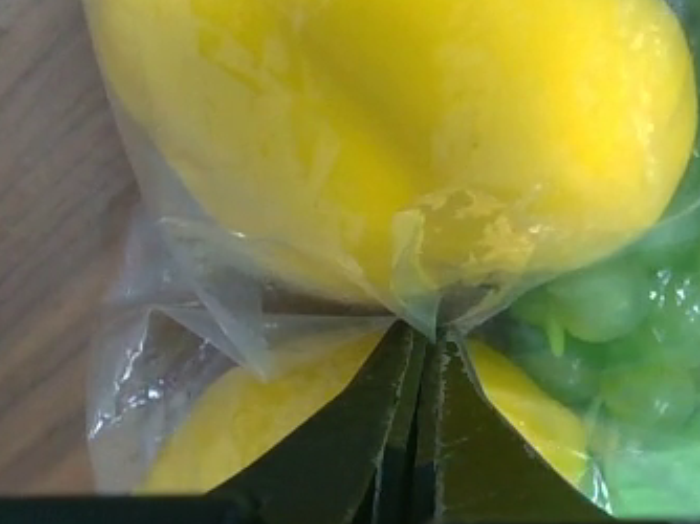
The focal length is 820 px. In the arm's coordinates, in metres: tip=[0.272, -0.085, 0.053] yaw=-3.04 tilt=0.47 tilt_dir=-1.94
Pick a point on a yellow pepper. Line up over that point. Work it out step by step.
Yellow pepper: at (390, 53)
Spot straight below the gripper: (393, 241)
Error right in the image ≈ -0.006 m
Error up in the image ≈ 0.056 m
Image right, in the arm's axes = (cos(yaw), sin(yaw)) = (cos(-3.04), sin(-3.04)) = (-0.995, -0.101)
Image up, in the arm's axes = (-sin(yaw), cos(yaw)) = (0.101, -0.995)
Move = error right × image right + error up × image up = -0.006 × (-0.995, -0.101) + 0.056 × (0.101, -0.995) = (0.012, -0.055) m
Target = tip + move = (0.272, -0.085) + (0.012, -0.055) = (0.284, -0.140) m
Distance to move = √(0.012² + (-0.055)²) = 0.056 m
Lined up before moving (within 0.02 m)? 0.056 ≥ 0.02, so no
